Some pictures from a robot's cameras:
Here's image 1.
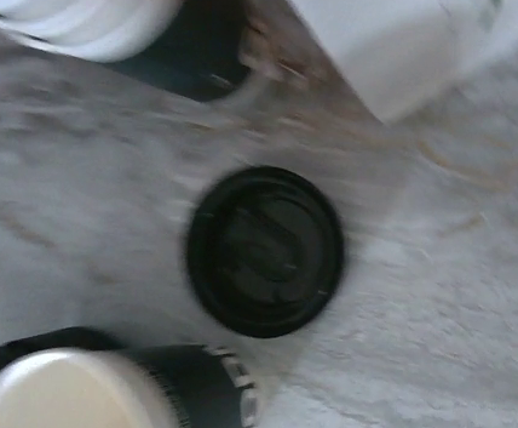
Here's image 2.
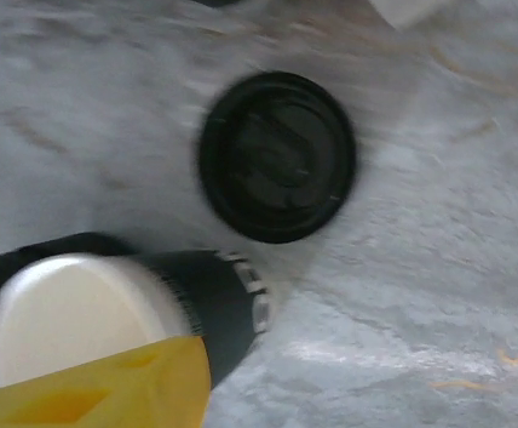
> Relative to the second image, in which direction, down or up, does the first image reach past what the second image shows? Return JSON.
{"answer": "up"}
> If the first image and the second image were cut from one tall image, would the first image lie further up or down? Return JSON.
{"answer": "up"}
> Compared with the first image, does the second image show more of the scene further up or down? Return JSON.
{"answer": "down"}
